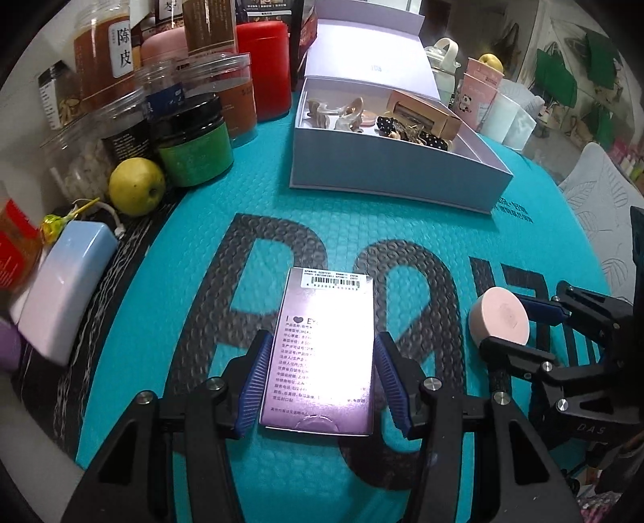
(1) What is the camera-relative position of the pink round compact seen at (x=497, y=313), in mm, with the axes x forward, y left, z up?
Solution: 131, -117, -27
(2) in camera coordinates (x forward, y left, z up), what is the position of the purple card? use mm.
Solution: 104, 1, -50
